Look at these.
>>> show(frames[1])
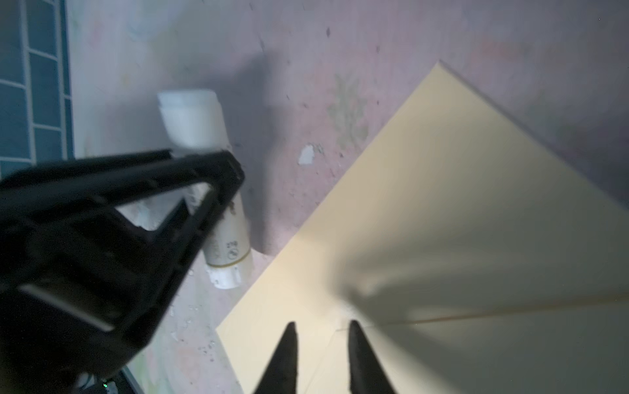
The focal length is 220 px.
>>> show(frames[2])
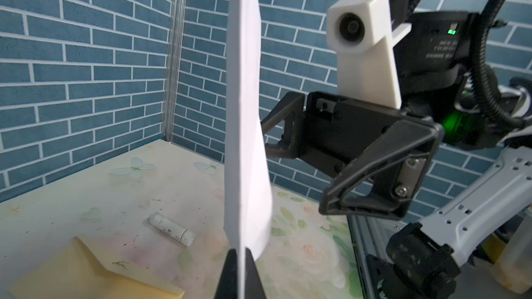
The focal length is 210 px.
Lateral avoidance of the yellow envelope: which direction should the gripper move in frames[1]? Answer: left
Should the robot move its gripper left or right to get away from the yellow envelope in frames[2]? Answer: right
